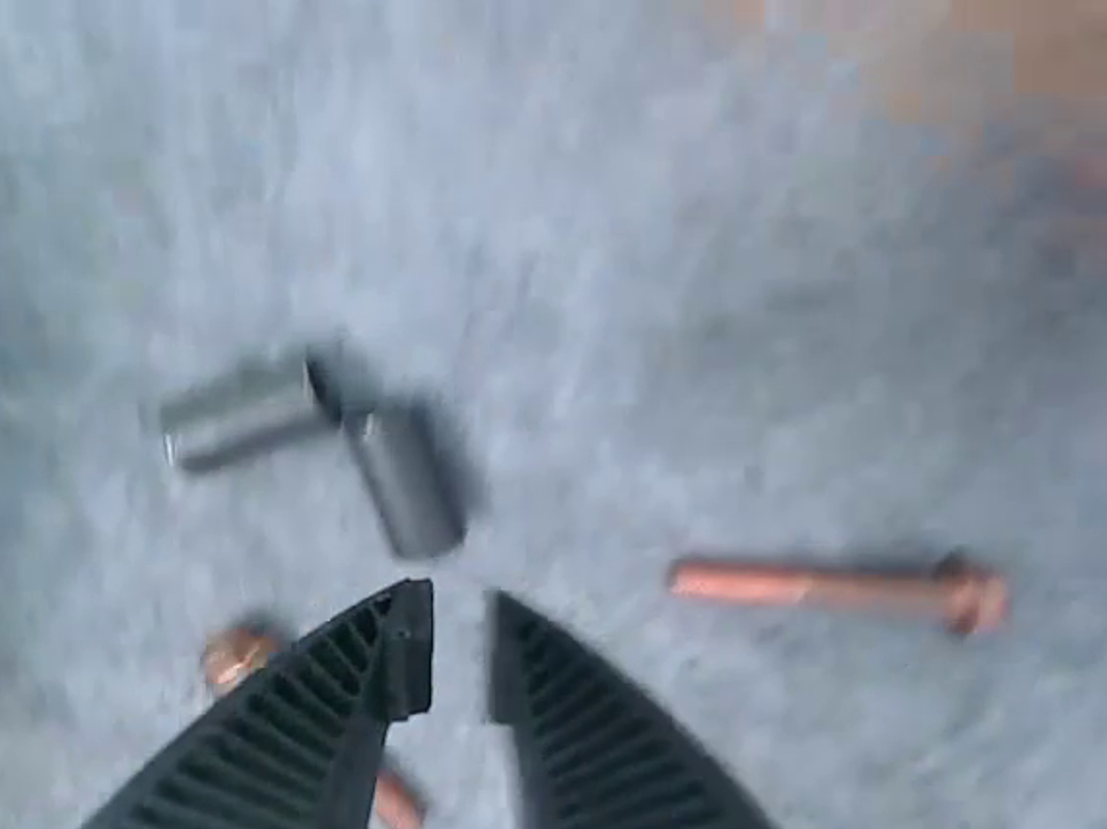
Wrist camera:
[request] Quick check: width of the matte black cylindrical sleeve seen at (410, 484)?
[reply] approx. 1.7 centimeters
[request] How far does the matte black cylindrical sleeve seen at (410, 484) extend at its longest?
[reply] approx. 3.4 centimeters
